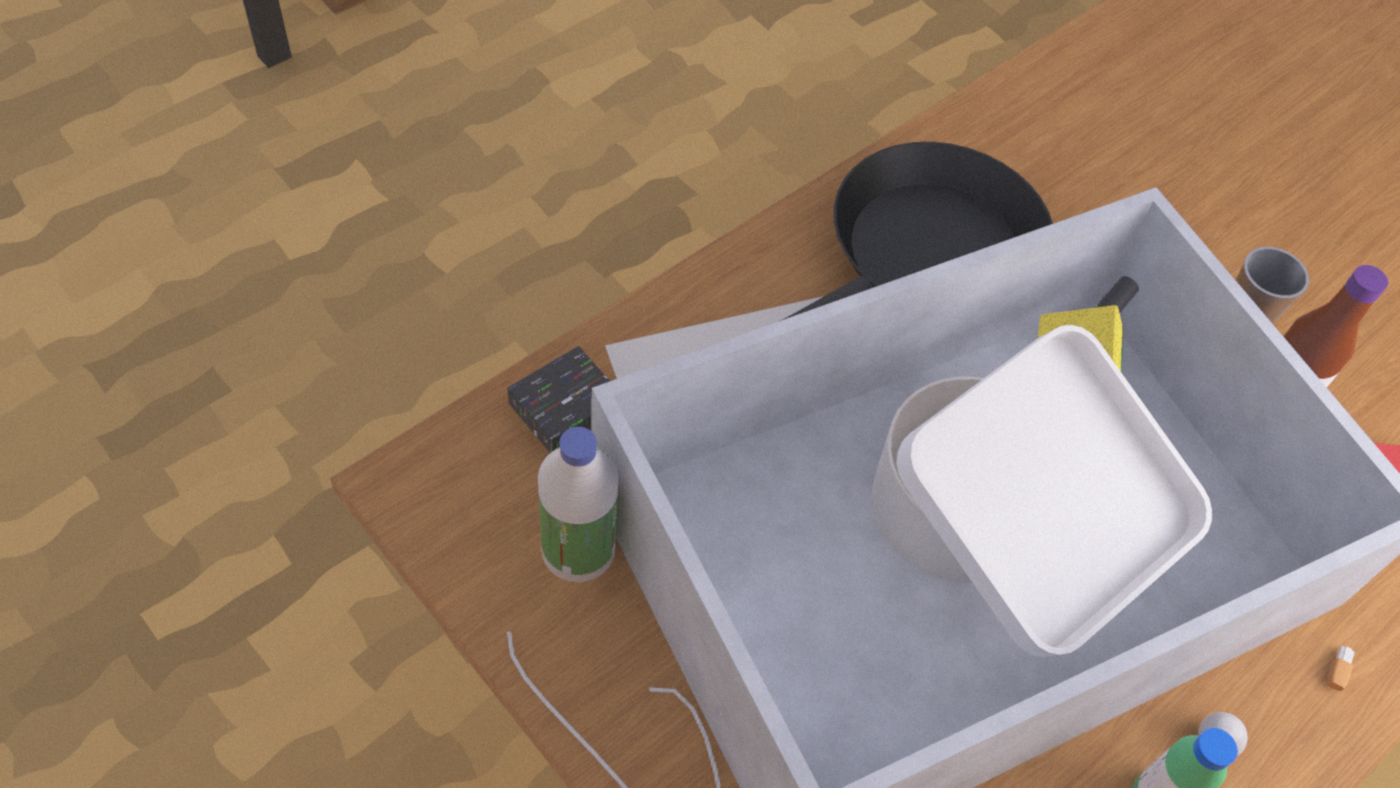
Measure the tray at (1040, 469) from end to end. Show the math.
Physical size ≈ 22.2 cm
Edge pixels: (978, 382), (1133, 599)
Size in pixels = √((1133 − 978)² + (599 − 382)²) = 267 px
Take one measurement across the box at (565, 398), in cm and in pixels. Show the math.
Physical size ≈ 9.0 cm
Edge pixels: (525, 423), (604, 376)
Size in pixels = √((604 − 525)² + (423 − 376)²) = 92 px
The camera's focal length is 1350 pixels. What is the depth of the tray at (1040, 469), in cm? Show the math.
Depth = focal length × physical size ÷ size in pixels = 1350 × 22.2 ÷ 267 = 112.2 cm
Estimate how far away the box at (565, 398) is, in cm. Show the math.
Depth = focal length × physical size ÷ size in pixels = 1350 × 9.0 ÷ 92 = 132.1 cm
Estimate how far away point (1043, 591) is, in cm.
112.2
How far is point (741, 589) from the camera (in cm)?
123.3
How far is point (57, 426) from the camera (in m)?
1.977
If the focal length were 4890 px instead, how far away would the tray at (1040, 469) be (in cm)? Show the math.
Depth = focal length × physical size ÷ size in pixels = 4890 × 22.2 ÷ 267 = 406.6 cm
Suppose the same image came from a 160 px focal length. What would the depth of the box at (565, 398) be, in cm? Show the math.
Depth = focal length × physical size ÷ size in pixels = 160 × 9.0 ÷ 92 = 15.7 cm
